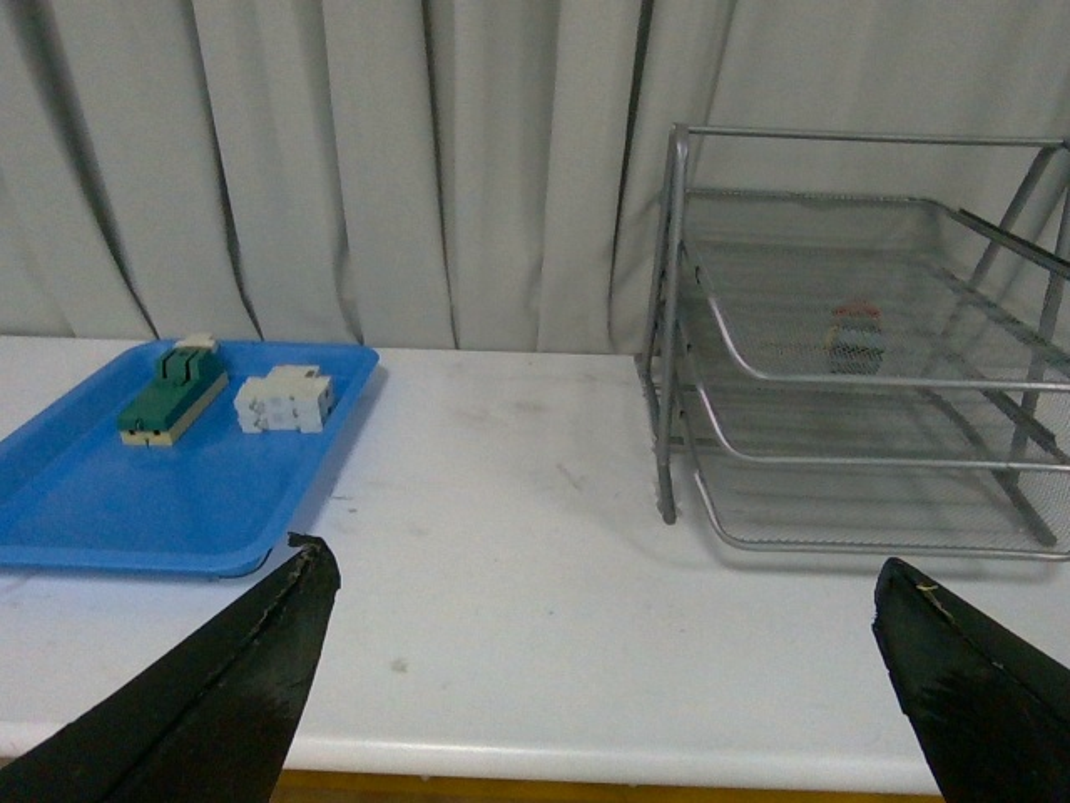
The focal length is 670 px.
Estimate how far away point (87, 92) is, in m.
0.597
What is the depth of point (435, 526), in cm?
49.8
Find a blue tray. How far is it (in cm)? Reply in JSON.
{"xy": [157, 492], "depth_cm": 52.5}
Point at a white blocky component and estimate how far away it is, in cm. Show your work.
Pixel: (291, 397)
Edge pixels: (234, 399), (333, 397)
Apparent size = √((333 - 234)² + (399 - 397)²) = 99 px
Real size ≈ 8.4 cm
Distance = focal length · real size / apparent size = 670 · 8.4 / 99 = 56.8 cm
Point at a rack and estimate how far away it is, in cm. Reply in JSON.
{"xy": [766, 360], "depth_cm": 38.6}
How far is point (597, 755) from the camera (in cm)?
34.6
